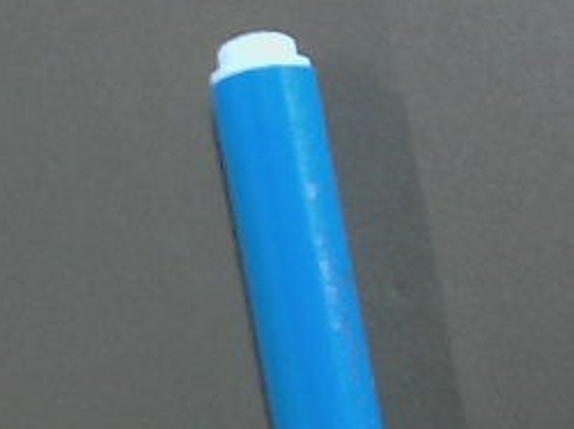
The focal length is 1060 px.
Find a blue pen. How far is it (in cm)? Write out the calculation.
Pixel: (262, 83)
Edge pixels: (267, 393), (371, 373)
Size in pixels = sqrt((371 - 267)^2 + (393 - 373)^2) = 106 px
True size ≈ 1.5 cm
Distance from the camera = focal length * true size / size in pixels = 1060 * 1.5 / 106 = 15.0 cm
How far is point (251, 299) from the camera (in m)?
0.155
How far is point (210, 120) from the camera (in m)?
0.168
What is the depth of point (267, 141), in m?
0.152
